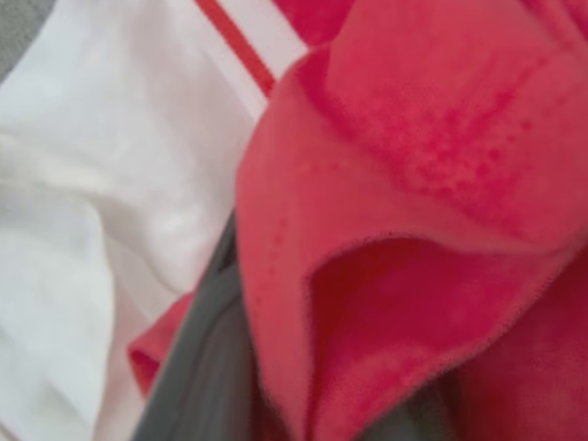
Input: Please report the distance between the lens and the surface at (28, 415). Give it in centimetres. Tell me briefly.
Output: The depth of the surface at (28, 415) is 12.7 cm.
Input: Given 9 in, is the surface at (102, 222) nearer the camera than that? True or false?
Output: True.
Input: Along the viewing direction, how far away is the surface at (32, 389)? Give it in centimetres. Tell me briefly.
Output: The surface at (32, 389) has a depth from the camera of 12.7 cm.
